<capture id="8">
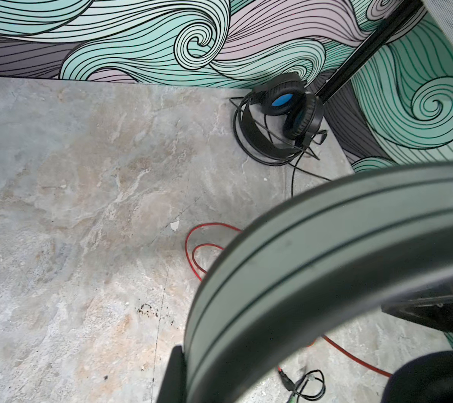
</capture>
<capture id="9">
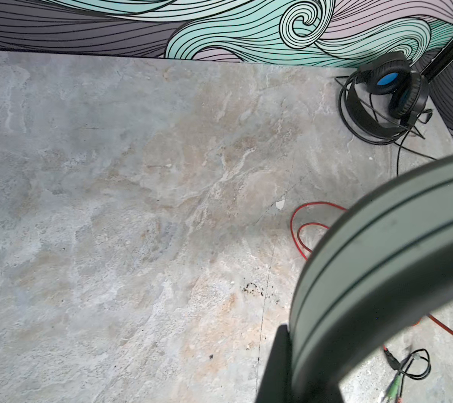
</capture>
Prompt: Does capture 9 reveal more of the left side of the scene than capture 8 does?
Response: yes

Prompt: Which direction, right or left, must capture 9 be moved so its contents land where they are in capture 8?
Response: left

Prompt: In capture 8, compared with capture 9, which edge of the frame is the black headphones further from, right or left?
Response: right

